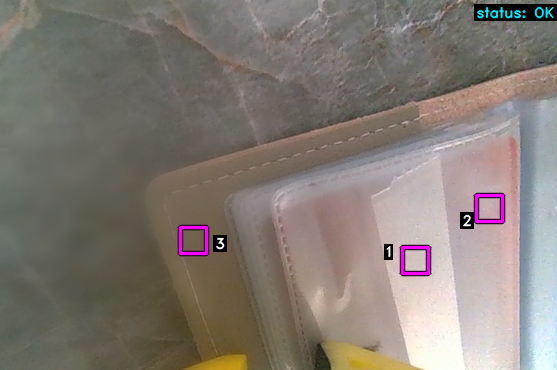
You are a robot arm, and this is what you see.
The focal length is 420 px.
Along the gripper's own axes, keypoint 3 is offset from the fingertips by 2 cm left, 3 cm up and 1 cm forward.
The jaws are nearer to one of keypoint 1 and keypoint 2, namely keypoint 1.
